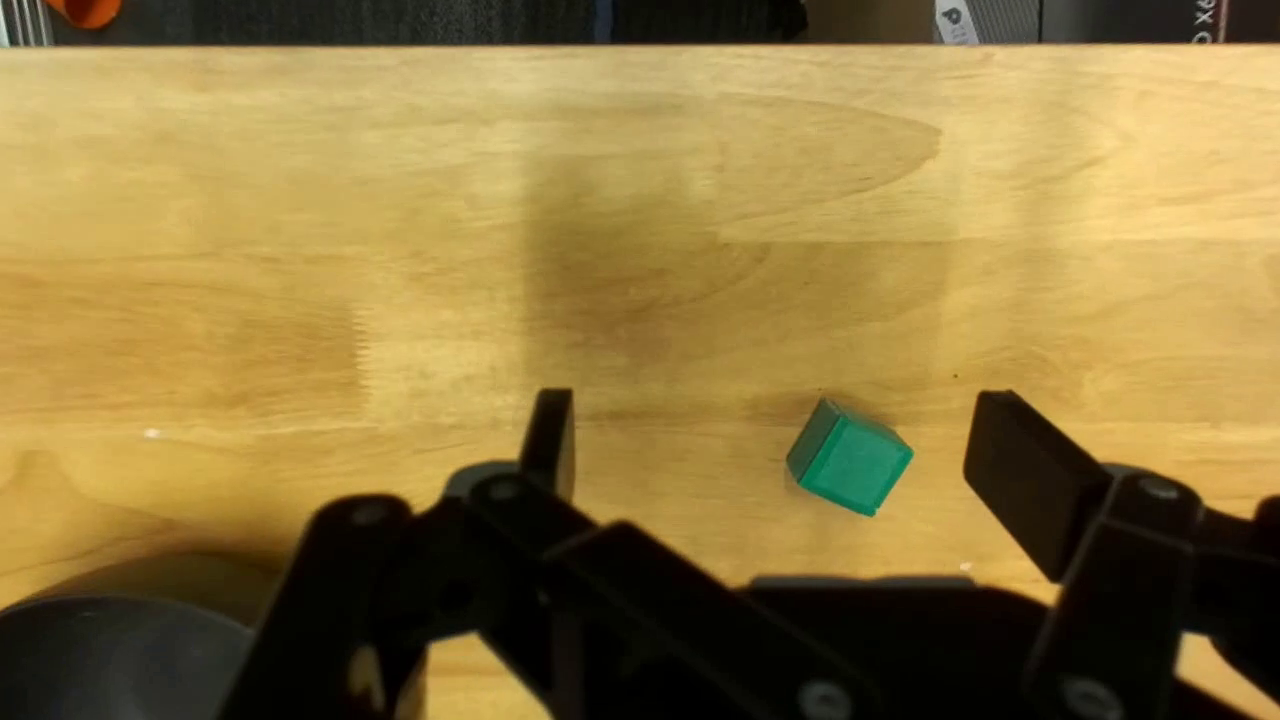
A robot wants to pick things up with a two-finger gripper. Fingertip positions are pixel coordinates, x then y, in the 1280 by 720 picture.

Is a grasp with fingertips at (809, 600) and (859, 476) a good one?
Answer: No

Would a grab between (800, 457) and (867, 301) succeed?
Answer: No

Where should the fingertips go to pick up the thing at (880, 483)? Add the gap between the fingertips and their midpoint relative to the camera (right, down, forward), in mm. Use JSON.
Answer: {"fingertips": [[767, 420], [914, 477]], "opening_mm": 67, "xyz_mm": [81, 35, 299]}

